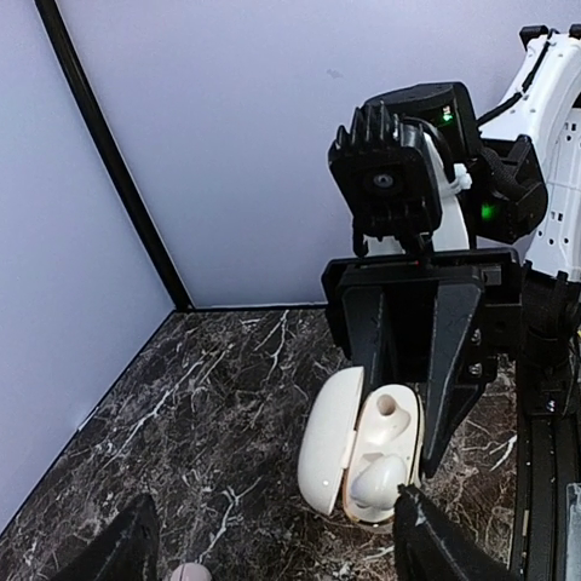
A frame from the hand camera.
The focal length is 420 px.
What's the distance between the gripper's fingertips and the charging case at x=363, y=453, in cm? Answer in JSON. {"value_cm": 4.7}
